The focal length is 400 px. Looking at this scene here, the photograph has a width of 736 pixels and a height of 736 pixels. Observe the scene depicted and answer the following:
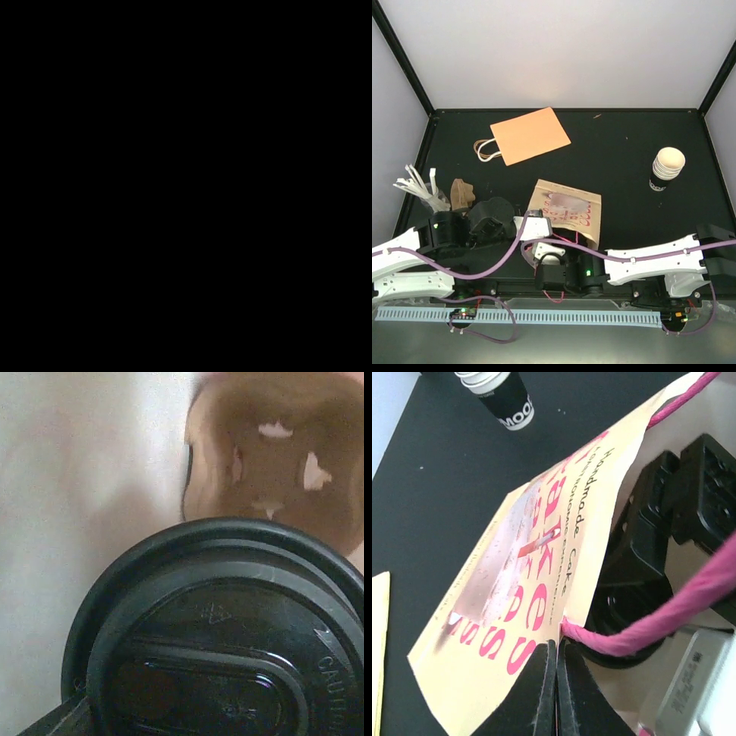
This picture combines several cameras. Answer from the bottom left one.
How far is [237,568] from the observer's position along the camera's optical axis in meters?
0.085

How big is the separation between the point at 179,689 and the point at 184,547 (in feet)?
0.110

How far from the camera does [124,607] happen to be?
0.088 meters

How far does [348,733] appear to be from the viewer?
0.279ft

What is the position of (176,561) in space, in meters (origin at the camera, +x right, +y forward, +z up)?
(-0.001, 0.091, -0.002)

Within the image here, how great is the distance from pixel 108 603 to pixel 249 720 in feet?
0.145

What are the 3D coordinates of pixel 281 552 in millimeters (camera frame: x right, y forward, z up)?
(24, 95, 0)

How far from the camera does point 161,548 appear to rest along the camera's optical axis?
9.9 cm

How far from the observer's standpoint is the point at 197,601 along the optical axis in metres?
0.088

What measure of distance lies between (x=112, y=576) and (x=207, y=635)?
0.093ft

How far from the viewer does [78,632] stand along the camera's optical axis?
10.1cm

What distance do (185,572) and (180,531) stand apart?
0.052 ft

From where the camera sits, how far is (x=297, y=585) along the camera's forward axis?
8.4cm

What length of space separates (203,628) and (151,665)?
14 millimetres

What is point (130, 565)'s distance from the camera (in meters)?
0.099

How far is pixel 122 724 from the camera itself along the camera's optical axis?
3.55 inches

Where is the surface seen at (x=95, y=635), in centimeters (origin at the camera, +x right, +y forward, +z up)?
(-2.1, 10.1, -2.0)

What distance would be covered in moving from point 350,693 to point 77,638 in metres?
0.067
